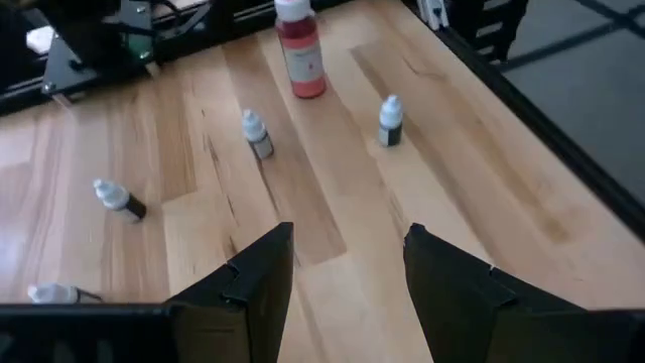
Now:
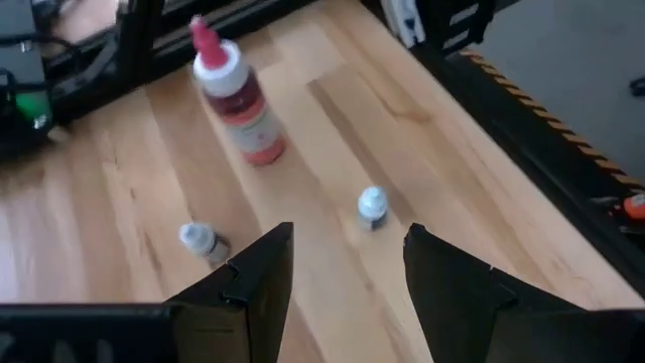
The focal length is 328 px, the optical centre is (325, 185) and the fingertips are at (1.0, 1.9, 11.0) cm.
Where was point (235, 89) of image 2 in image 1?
[300, 17]
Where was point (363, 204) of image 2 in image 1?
[384, 112]
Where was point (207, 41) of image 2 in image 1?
out of view
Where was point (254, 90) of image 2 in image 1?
[312, 26]
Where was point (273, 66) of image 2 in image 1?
[326, 36]
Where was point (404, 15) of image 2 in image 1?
[433, 6]
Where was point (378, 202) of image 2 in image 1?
[396, 108]
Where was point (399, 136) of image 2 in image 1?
[419, 87]
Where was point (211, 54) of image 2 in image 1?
out of view
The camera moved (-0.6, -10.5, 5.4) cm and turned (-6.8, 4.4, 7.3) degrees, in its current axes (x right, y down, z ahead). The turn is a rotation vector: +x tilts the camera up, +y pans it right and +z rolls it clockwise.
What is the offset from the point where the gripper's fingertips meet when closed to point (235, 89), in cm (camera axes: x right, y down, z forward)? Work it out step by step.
Same point in image 1: (300, 17)
Lens distortion: small
With the camera's turn undone = (300, 17) rotated by (6.8, -4.4, -7.3) degrees = (246, -31)
Parallax in y = -31 − 89 = -120 px
Pixels from centre = -31 − 185 = -216 px
Depth = (focal length × move down − pixels from centre × move ahead) ÷ parallax = (328 × (-10.5) − (-216) × 5.4) ÷ (-120) = (-3444 − (-1166.4)) ÷ (-120) = -2277.6 ÷ (-120) = 19.0 cm
Right of the camera = (x − centre x) × depth ÷ focal length = (235 − 325) × 19.0 ÷ 328 = -5.2 cm
Down from the camera = (y − centre y) × depth ÷ focal length = (89 − 185) × 19.0 ÷ 328 = -5.6 cm
Offset = (right, down, depth) − fingertips = (-5.2, -5.6, 19.0) − (1.0, 1.9, 11.0) = (-6.2, -7.5, 8.0) cm
Between the fingers? no
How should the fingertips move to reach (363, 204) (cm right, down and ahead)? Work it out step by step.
Same point in image 1: (384, 112)
Lens distortion: small
With the camera's turn undone = (384, 112) rotated by (6.8, -4.4, -7.3) degrees = (347, 65)
Parallax in y = 65 − 204 = -139 px
Pixels from centre = 65 − 185 = -120 px
Depth = (focal length × move down − pixels from centre × move ahead) ÷ parallax = (328 × (-10.5) − (-120) × 5.4) ÷ (-139) = (-3444 − (-648)) ÷ (-139) = -2796 ÷ (-139) = 20.1 cm
Right of the camera = (x − centre x) × depth ÷ focal length = (363 − 325) × 20.1 ÷ 328 = 2.3 cm
Down from the camera = (y − centre y) × depth ÷ focal length = (204 − 185) × 20.1 ÷ 328 = 1.2 cm
Offset = (right, down, depth) − fingertips = (2.3, 1.2, 20.1) − (1.0, 1.9, 11.0) = (1.3, -0.7, 9.1) cm
Between the fingers? no
